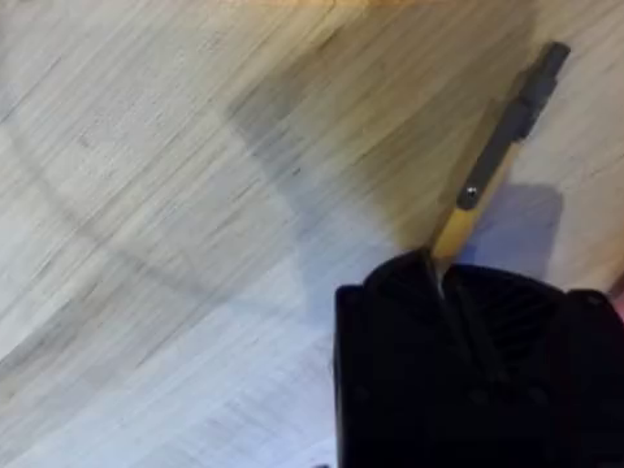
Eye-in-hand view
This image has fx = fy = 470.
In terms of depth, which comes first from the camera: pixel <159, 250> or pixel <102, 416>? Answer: pixel <159, 250>
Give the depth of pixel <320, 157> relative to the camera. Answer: 7.3 in
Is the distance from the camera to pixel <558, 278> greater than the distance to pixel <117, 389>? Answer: no
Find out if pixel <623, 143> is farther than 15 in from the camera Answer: no
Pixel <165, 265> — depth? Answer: 8.3 in
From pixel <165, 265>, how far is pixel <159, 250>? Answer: 0.3 in
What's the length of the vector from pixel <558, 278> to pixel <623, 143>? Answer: 2.5 in
